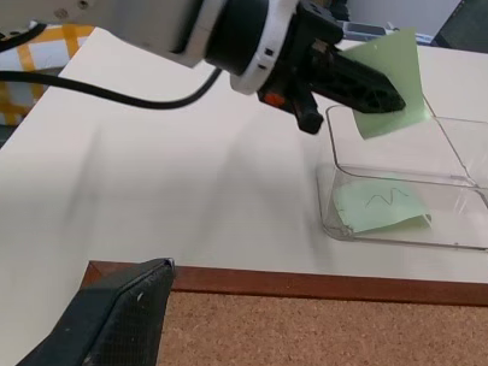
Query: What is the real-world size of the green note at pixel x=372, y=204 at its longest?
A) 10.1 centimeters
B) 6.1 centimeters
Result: B) 6.1 centimeters
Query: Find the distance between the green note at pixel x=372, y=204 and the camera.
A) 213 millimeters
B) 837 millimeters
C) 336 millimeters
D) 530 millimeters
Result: C) 336 millimeters
